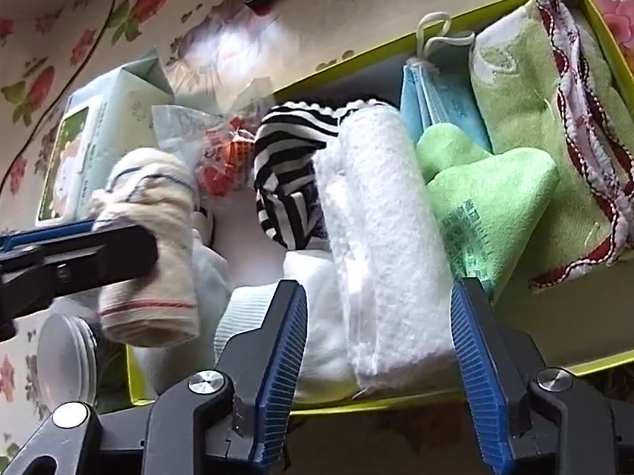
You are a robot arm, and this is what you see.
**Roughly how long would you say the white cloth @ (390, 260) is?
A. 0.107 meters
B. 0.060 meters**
A

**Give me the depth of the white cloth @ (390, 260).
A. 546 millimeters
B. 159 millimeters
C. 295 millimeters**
B

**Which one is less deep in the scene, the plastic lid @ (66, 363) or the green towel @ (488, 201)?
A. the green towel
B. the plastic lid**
A

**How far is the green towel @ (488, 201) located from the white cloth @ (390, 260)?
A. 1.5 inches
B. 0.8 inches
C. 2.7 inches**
A

